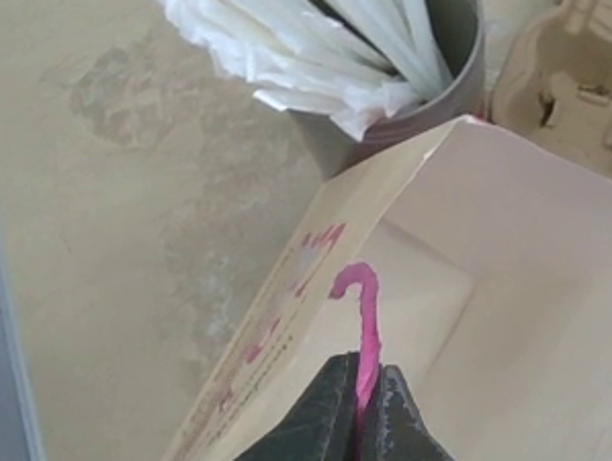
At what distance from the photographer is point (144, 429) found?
0.50 metres

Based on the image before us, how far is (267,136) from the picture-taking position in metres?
0.54

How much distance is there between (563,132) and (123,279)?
29.5 cm

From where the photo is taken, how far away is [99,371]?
520 mm

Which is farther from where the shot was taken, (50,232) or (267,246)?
(50,232)

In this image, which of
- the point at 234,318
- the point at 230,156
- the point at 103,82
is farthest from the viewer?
the point at 103,82

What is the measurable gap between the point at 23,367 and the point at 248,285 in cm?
15.4

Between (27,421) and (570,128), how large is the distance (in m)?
0.38

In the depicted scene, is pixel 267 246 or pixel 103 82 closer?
pixel 267 246

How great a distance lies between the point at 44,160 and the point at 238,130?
137 millimetres

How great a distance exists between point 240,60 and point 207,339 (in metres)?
0.25

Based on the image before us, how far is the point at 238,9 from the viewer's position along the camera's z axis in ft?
1.03

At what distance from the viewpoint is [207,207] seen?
537mm

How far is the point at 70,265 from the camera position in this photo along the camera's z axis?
54.6 cm

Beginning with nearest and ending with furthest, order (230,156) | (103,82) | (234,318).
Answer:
(234,318)
(230,156)
(103,82)

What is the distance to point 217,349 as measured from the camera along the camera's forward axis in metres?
0.51

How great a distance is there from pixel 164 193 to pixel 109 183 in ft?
0.13

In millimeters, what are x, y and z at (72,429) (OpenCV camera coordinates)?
(-143, 123, 513)

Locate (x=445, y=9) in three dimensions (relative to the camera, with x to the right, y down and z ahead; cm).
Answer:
(7.2, -11.4, 40.9)

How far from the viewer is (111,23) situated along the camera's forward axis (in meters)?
0.59

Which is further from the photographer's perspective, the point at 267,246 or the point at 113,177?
the point at 113,177

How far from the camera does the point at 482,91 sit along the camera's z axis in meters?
0.40

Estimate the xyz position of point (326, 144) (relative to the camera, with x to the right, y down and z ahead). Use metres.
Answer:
(0.011, -0.044, 0.409)
